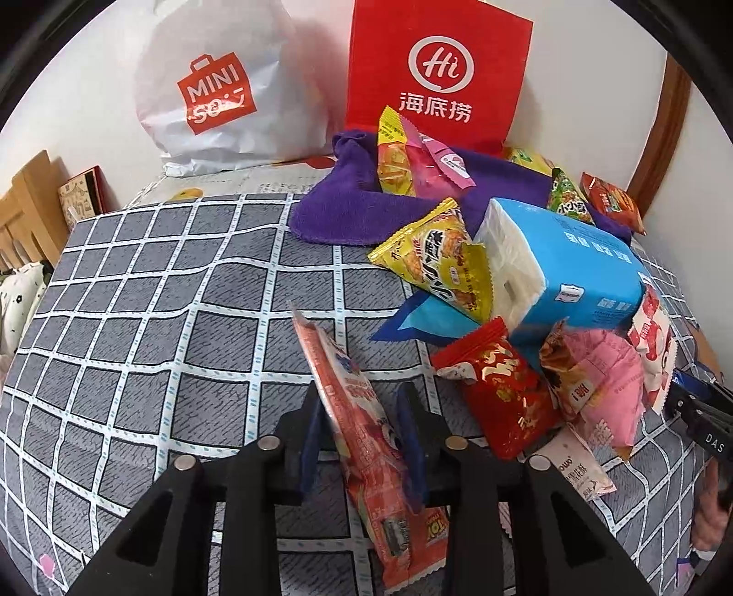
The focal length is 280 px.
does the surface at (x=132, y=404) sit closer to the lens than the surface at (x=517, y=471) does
No.
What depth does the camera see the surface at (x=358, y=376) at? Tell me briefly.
The depth is 118 mm.
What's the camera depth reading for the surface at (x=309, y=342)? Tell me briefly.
The surface at (x=309, y=342) sits about 117 mm away.
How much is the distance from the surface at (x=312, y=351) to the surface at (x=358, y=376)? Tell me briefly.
Approximately 22 mm.
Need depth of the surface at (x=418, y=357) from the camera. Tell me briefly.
141 mm, roughly.
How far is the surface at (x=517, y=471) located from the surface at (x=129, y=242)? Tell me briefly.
Approximately 295 mm.
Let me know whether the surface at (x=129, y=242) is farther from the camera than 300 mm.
No.
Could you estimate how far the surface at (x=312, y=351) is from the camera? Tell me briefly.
Depth: 114 mm.
